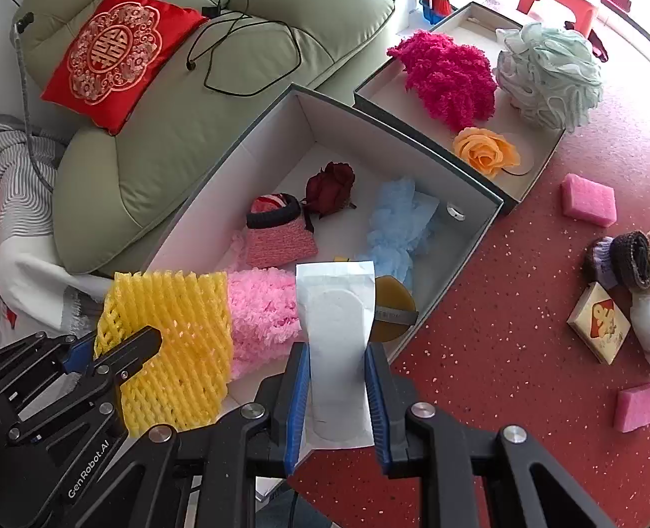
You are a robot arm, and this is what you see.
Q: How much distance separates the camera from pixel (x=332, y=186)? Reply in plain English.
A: Maybe 280 mm.
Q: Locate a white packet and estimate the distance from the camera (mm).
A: (x=338, y=334), 115 mm
